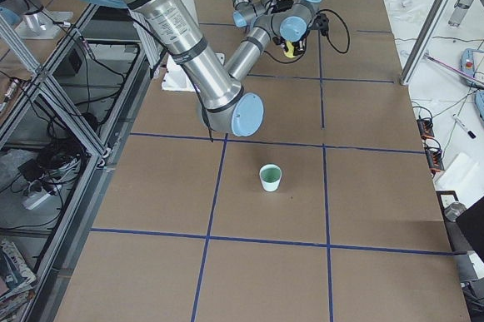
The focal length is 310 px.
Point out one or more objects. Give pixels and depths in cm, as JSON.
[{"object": "white power strip", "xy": [29, 203], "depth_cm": 186.3}, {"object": "white folded paper towel", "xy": [463, 174], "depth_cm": 126.4}, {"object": "clear water bottle", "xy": [462, 5], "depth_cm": 182.5}, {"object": "stack of magazines", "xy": [17, 281], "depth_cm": 151.4}, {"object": "aluminium side frame rack", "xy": [65, 115], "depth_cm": 175.9}]
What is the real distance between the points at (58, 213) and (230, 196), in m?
1.354
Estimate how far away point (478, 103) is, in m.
1.487
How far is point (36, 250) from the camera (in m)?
1.715
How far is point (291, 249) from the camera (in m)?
1.001
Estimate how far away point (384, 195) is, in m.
1.111
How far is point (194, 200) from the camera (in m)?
1.100
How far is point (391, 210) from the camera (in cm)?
107.9
